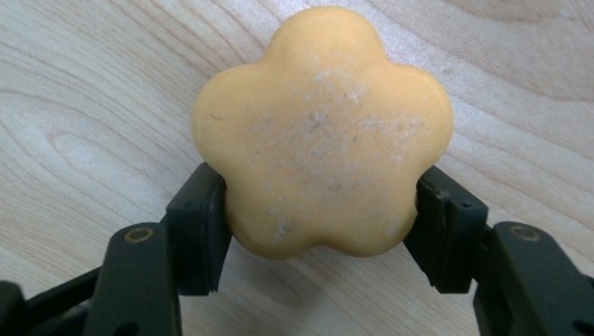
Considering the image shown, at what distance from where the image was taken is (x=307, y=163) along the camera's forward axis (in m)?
0.07

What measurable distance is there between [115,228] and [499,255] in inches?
4.54

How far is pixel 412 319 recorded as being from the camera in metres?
0.12

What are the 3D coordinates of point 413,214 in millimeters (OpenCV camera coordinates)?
(30, 12, 76)

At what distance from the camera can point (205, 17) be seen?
3.62 inches

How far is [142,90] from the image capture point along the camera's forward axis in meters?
0.10

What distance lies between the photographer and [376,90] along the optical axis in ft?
0.22

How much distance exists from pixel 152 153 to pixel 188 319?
66 mm

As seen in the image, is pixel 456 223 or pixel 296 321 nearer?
pixel 456 223

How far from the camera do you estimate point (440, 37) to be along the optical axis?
0.10 meters

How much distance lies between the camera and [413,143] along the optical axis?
7.0cm

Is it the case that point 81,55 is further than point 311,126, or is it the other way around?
point 81,55

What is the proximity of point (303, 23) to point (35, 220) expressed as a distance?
11.3 cm

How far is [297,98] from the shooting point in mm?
66

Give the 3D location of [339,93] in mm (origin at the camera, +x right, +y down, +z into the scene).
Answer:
(9, -16, 66)

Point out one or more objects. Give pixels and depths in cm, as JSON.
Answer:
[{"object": "orange flower-shaped soap", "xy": [322, 133], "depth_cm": 6.8}]

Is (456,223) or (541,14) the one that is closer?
(456,223)

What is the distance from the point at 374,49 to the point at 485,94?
2.20 inches
